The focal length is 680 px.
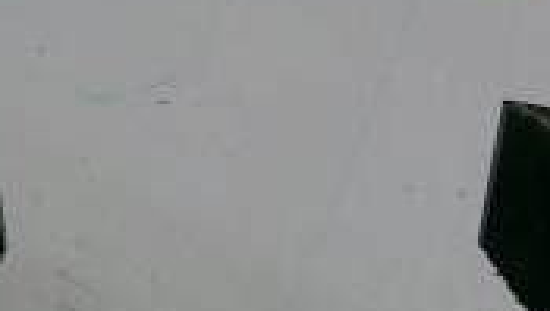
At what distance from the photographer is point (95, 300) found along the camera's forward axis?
19.3cm

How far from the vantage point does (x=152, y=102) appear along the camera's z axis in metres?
0.251

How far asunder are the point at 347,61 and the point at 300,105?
0.038 meters

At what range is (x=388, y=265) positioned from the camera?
0.759 ft

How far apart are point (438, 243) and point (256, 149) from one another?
71 mm

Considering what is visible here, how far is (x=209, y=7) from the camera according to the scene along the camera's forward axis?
294 mm

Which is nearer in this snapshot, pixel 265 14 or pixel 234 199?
pixel 234 199

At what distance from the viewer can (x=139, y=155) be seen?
0.232 metres

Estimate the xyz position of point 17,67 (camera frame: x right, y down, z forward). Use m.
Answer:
(-0.095, -0.033, 0.243)

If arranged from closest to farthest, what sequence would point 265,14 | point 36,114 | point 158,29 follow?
1. point 36,114
2. point 158,29
3. point 265,14

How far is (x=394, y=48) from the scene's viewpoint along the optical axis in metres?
0.309

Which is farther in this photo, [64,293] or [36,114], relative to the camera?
[36,114]

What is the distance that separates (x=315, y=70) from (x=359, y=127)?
3.3 cm

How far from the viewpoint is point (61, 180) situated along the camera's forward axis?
217 millimetres

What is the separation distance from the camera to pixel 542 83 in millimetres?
320

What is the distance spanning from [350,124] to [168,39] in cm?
8.0

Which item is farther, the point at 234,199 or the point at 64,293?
the point at 234,199

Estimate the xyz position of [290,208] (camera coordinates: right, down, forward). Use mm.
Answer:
(5, 18, 235)

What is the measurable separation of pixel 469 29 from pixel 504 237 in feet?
0.781

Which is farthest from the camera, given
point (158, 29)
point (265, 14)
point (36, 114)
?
point (265, 14)

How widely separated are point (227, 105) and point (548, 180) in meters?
0.170

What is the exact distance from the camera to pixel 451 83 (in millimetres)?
303

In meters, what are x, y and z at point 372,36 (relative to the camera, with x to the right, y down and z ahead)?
(0.042, -0.052, 0.310)
